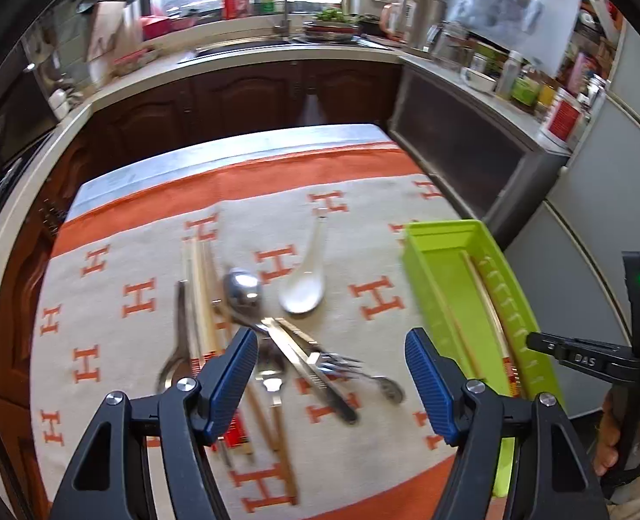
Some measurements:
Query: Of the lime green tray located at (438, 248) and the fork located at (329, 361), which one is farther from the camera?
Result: The lime green tray.
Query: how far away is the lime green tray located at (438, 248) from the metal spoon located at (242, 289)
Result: 0.241 meters.
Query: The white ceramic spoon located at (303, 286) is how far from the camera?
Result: 0.275 meters.
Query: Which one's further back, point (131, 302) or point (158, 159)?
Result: Point (158, 159).
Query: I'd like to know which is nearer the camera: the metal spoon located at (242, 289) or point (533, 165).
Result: The metal spoon located at (242, 289).
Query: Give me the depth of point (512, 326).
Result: 0.244 meters.
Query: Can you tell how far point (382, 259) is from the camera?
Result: 0.308 meters.
